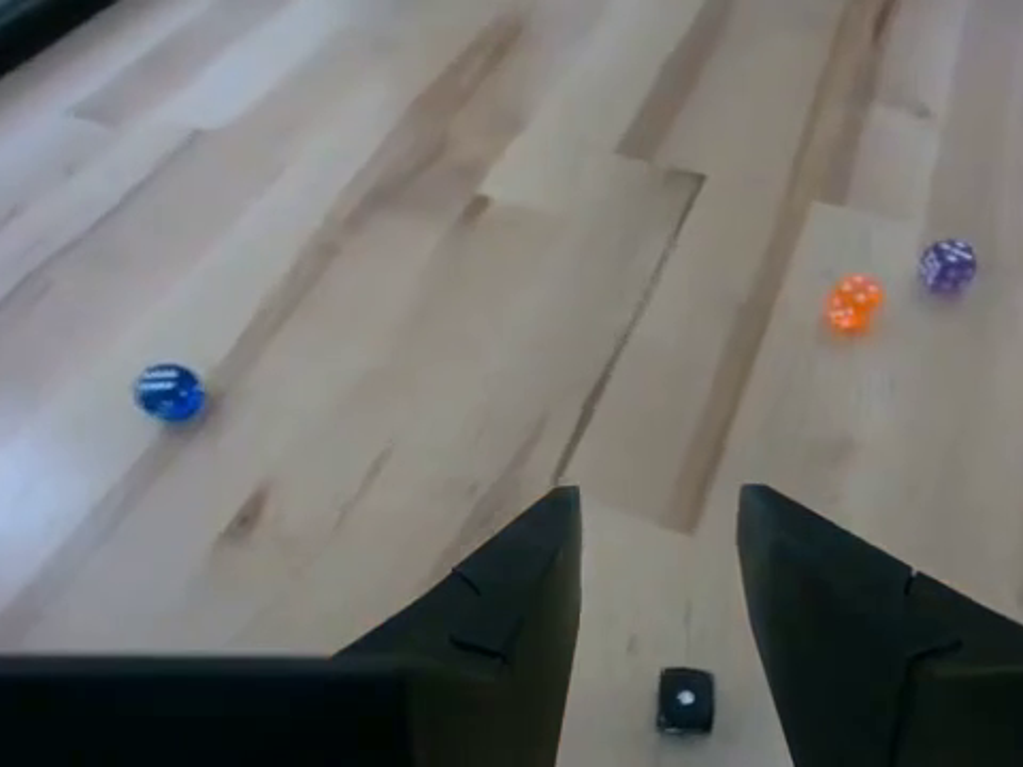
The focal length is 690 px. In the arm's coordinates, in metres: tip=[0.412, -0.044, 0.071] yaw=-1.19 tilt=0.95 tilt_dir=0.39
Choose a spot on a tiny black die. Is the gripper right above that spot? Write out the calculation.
Tiny black die: pixel (685, 699)
Going straight down, the gripper lands at: (649, 650)
Offset right in the image ≈ 0.007 m
Offset up in the image ≈ -0.015 m
Image right, in the arm's axes = (cos(yaw), sin(yaw)) = (cos(-1.19), sin(-1.19)) = (0.372, -0.928)
Image up, in the arm's axes = (-sin(yaw), cos(yaw)) = (0.928, 0.372)
Move = offset right × image right + offset up × image up = 0.007 × (0.372, -0.928) + (-0.015) × (0.928, 0.372) = (-0.011, -0.012) m
New position = tip + move = (0.412, -0.044) + (-0.011, -0.012) = (0.401, -0.056) m
Distance to move = √((-0.011)² + (-0.012)²) = 0.016 m
Lined up (within 0.02 m)? 0.016 < 0.02, so yes
